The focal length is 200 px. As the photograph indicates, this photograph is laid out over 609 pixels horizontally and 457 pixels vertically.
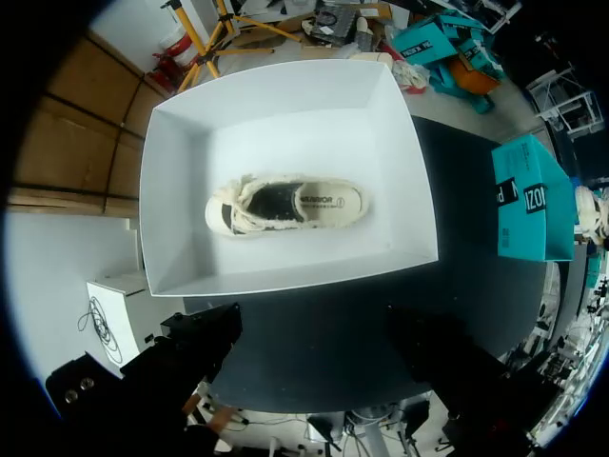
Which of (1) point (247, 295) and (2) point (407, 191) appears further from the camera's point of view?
(1) point (247, 295)

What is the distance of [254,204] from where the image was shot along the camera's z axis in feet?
0.905

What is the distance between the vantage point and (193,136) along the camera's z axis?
328 millimetres

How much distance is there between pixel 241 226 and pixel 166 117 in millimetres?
245

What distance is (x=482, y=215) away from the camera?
0.350 m

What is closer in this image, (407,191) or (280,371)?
(407,191)

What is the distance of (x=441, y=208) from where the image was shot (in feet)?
1.142

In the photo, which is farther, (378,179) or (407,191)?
(378,179)

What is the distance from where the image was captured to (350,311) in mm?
346

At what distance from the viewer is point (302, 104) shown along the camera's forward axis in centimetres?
31.4

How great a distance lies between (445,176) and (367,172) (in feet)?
0.611

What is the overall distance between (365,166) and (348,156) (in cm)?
3.6

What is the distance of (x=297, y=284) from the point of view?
217 mm

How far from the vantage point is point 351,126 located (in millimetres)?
341

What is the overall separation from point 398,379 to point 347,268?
0.342 m

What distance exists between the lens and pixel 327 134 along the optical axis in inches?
13.41

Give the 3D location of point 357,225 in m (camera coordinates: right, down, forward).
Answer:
(0.079, -0.017, 0.342)

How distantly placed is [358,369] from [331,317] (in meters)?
0.147

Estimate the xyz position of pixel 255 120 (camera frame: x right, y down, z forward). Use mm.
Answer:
(-111, -224, 338)

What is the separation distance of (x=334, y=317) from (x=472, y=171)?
1.499 feet

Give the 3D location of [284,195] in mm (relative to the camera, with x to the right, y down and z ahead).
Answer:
(-37, -52, 264)
